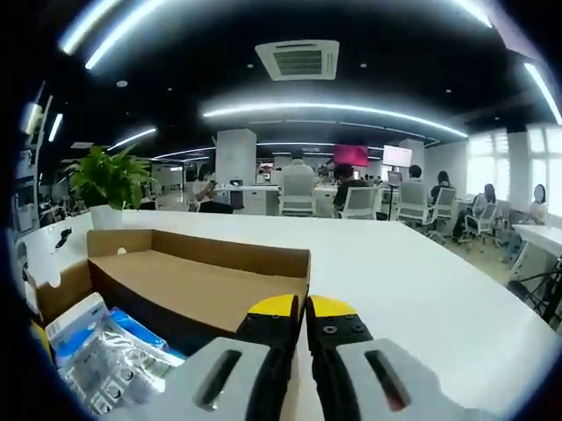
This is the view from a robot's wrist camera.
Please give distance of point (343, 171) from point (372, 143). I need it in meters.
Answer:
3.041 m
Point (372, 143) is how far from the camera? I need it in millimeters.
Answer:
4400 mm
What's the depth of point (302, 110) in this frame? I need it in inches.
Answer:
134.4 in
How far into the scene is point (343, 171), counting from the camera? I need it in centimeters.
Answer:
213.0 cm
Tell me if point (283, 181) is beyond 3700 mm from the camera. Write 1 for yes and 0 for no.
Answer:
0
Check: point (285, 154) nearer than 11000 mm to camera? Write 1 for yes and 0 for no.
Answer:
1
